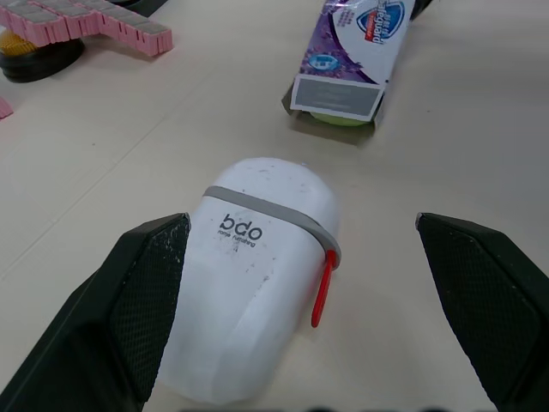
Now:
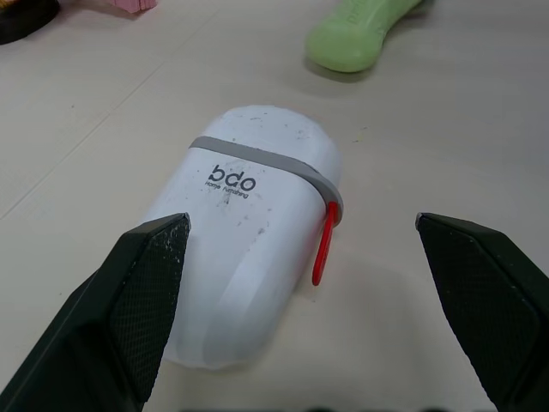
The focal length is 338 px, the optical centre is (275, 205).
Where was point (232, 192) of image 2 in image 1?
[240, 241]
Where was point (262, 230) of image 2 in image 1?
[267, 277]
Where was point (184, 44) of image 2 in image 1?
[197, 87]
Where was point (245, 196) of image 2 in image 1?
[252, 245]
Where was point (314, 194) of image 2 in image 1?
[314, 244]
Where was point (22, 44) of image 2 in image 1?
[49, 81]
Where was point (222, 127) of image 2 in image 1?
[233, 178]
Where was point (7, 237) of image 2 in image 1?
[30, 267]
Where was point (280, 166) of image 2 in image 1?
[285, 218]
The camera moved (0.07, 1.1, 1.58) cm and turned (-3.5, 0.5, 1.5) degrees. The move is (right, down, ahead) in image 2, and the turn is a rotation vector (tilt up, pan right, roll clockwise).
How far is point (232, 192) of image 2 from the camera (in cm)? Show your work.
Match in image 1: (240, 241)
Lens distortion: small
Corrected for the turn = (240, 241) rotated by (3.5, -0.5, -1.5) degrees = (238, 221)
Parallax in y = 221 - 192 = 29 px
Pixels from centre = 221 - 205 = 16 px
Depth = (focal length * move down - pixels from centre * move ahead) / parallax = (338 * 1.1 - 16 * 1.58) / 29 = (371.8 - 25.28) / 29 = 346.52 / 29 = 11.9 cm
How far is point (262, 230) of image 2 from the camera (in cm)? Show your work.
Match in image 1: (267, 277)
Lens distortion: small
Corrected for the turn = (267, 277) rotated by (3.5, -0.5, -1.5) degrees = (266, 256)
Parallax in y = 256 - 230 = 26 px
Pixels from centre = 256 - 205 = 51 px
Depth = (focal length * move down - pixels from centre * move ahead) / parallax = (338 * 1.1 - 51 * 1.58) / 26 = (371.8 - 80.58) / 26 = 291.22 / 26 = 11.2 cm
